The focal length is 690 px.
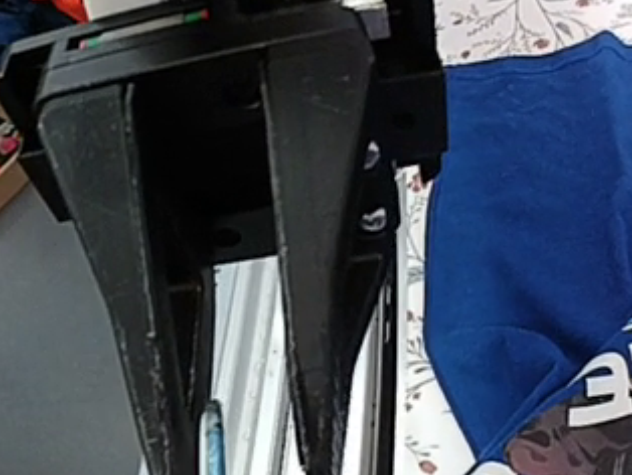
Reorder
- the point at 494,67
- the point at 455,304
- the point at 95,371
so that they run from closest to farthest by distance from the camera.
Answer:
1. the point at 455,304
2. the point at 95,371
3. the point at 494,67

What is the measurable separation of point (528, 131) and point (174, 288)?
326 millimetres

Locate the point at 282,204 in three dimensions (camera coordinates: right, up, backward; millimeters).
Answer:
(-6, 6, -116)

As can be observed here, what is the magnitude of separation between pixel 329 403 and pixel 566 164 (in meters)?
0.315

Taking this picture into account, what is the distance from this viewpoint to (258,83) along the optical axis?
134 millimetres

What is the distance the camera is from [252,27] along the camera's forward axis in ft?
0.433

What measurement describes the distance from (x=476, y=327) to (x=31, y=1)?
0.635 metres

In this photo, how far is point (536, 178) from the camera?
38.2 cm

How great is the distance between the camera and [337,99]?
121 millimetres

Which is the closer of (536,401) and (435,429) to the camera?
(536,401)

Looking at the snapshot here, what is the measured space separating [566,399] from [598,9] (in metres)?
0.321

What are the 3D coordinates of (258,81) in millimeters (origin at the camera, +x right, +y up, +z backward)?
(-11, 31, -133)

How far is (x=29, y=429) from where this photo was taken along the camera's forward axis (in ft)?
1.337

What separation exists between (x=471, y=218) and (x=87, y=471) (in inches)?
10.39

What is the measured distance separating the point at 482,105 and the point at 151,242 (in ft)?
1.174

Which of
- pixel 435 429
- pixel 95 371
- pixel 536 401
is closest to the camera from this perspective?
pixel 536 401

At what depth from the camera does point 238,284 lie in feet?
1.381

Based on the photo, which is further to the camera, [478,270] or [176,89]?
[478,270]

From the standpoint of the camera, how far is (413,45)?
148mm

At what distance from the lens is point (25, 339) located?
0.466 metres

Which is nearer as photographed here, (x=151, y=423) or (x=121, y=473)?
(x=151, y=423)

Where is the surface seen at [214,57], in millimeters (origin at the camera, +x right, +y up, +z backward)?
(-19, 35, -128)

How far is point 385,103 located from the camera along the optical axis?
15.3 centimetres
